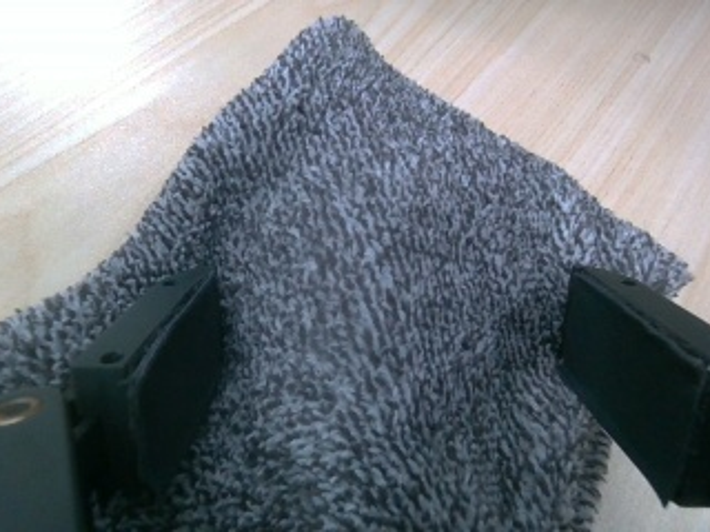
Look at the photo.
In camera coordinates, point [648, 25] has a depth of 17.8cm.
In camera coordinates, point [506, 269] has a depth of 10.1cm.
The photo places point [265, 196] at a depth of 10.7cm.
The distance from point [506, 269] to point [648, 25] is 14.1cm.
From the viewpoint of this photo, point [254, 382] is 9.0cm away.
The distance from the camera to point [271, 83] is 11.5cm.
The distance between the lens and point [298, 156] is 11.3cm.
